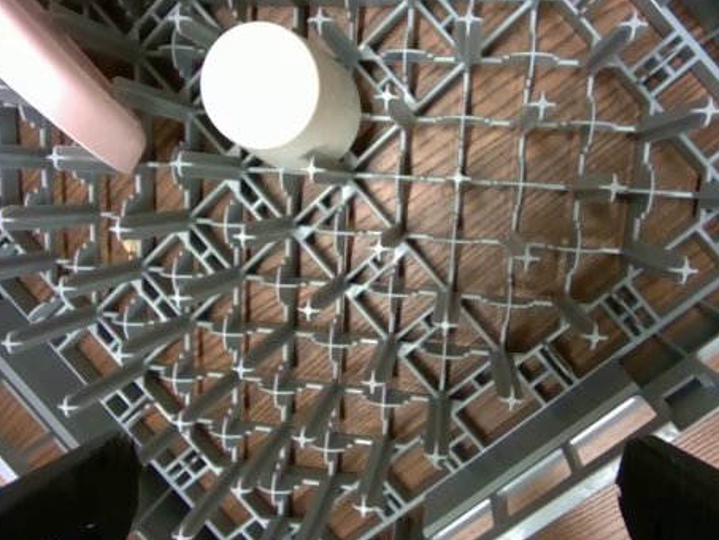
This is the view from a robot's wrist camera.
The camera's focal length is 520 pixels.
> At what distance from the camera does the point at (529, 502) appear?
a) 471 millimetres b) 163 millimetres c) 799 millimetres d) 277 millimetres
d
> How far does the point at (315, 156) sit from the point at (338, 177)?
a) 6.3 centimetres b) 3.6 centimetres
b
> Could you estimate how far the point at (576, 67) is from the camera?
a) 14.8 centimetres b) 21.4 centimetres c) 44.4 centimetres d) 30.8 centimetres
d
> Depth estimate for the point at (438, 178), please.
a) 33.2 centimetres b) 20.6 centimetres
a
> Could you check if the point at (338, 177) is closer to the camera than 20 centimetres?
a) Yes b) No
b
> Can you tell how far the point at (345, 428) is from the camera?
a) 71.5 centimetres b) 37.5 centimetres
b
